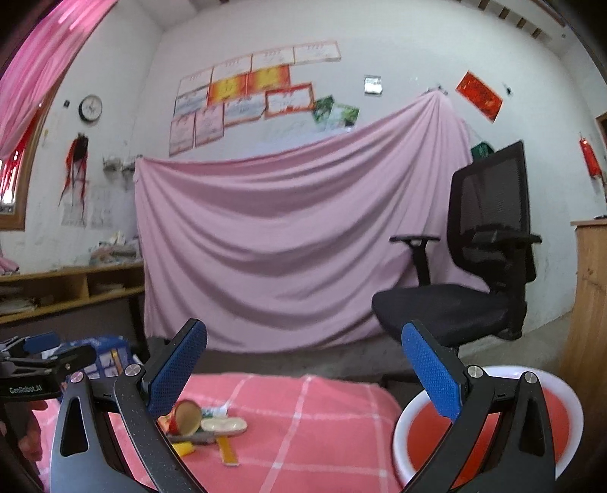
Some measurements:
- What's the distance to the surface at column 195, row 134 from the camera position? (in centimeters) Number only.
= 116.9
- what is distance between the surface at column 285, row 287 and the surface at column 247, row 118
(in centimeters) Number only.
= 93.5
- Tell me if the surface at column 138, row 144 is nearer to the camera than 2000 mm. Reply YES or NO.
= YES
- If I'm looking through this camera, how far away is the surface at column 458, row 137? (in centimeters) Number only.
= 90.0
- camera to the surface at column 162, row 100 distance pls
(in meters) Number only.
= 1.212
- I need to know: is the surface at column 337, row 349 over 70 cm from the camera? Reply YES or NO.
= YES
